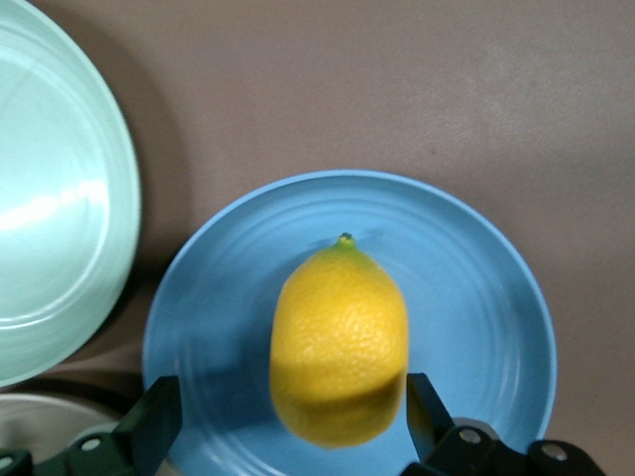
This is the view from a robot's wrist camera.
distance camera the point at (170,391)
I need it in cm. 13.9 centimetres
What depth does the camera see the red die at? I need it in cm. not in this picture
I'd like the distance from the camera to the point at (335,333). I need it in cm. 14.3 centimetres
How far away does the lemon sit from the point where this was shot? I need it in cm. 14.3 centimetres
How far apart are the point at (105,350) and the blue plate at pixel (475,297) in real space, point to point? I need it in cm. 20.0 centimetres
